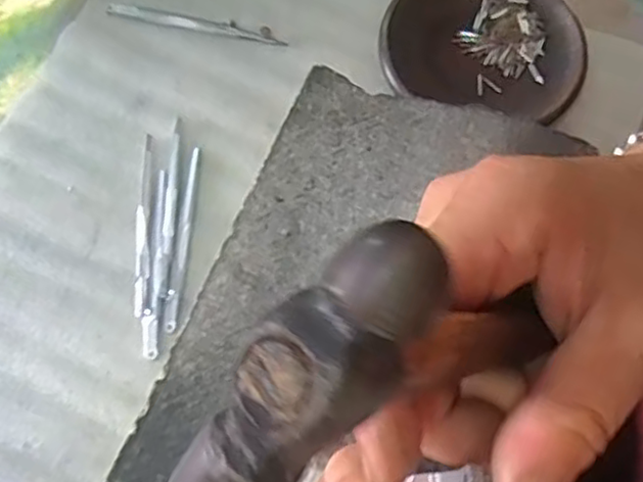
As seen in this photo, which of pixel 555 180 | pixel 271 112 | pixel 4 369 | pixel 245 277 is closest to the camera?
pixel 555 180

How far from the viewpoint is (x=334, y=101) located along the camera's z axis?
0.332 m

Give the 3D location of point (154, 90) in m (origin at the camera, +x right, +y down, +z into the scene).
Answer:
(-0.096, -0.087, 0.393)

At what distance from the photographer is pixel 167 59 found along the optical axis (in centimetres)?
40.1

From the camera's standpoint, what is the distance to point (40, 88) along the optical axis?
387mm

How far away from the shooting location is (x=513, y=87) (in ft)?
1.315

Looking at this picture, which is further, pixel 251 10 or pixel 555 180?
pixel 251 10

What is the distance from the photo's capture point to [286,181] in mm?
317

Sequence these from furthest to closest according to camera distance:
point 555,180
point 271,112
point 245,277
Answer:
point 271,112 → point 245,277 → point 555,180

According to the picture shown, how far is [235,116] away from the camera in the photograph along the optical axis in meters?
0.389

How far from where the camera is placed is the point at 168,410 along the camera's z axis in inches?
11.01

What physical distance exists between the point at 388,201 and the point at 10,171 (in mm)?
207

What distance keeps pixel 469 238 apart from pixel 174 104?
27.4cm

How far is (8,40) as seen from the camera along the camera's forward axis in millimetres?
403

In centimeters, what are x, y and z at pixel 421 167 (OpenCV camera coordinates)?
(4.7, -3.4, 32.4)

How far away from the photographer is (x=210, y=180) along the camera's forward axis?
1.235ft

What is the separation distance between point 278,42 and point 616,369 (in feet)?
0.989

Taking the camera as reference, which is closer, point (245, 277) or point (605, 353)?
point (605, 353)

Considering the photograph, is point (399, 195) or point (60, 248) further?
point (60, 248)

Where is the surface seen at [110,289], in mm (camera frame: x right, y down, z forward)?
(-108, 25, 349)

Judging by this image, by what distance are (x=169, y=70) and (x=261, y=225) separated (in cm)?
14.2

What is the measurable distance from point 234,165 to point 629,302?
252 millimetres

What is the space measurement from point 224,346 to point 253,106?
0.523 feet
